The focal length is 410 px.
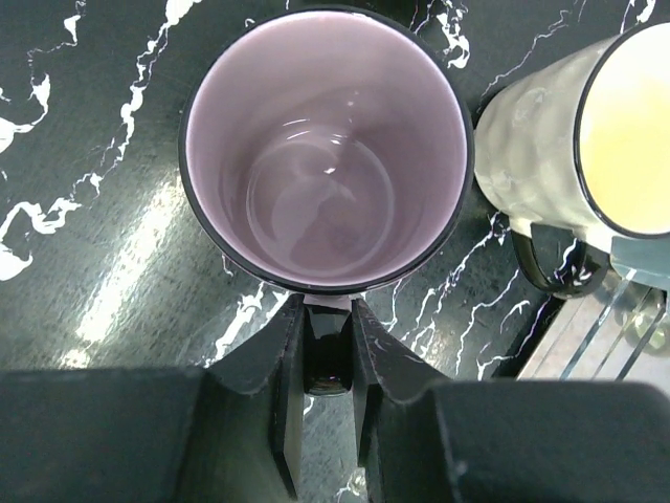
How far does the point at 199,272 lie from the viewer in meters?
0.22

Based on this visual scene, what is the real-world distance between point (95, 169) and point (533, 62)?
0.25m

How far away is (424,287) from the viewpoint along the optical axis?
248 millimetres

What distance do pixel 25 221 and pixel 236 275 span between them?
10.4 centimetres

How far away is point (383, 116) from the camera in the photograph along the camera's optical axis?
155 mm

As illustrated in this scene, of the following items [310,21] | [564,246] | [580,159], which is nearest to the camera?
[310,21]

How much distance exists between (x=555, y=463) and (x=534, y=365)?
0.875 feet

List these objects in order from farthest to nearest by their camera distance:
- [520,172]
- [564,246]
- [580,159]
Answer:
[564,246], [520,172], [580,159]

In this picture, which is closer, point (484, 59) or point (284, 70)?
point (284, 70)

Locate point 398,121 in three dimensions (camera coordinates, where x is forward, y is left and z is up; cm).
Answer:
(15.2, -2.3, 5.0)

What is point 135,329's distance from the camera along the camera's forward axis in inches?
8.50

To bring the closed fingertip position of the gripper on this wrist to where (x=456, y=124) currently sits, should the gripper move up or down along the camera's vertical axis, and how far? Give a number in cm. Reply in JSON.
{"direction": "up", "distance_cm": 6.0}

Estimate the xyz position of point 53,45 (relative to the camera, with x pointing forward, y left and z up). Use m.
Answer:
(0.190, 0.133, 0.098)

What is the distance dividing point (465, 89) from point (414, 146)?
0.362ft

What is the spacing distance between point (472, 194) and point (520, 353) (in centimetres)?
11.3

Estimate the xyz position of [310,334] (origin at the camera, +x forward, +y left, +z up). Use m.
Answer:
(0.136, 0.009, -0.026)

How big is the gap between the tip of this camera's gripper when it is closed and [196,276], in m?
0.10

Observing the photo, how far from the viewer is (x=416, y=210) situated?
0.15 m

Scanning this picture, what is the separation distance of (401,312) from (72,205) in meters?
0.19

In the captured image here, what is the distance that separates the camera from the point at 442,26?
0.23 metres

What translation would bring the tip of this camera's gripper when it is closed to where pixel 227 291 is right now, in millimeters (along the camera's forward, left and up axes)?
(74, 58, -1)

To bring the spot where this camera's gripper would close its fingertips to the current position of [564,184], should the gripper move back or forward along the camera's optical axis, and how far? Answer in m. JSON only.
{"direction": "forward", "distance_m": 0.022}

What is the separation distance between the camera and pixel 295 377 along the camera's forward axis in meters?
0.10

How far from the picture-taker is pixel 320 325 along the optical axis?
13.6 centimetres

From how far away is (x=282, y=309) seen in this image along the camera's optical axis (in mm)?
128

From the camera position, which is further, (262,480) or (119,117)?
(119,117)
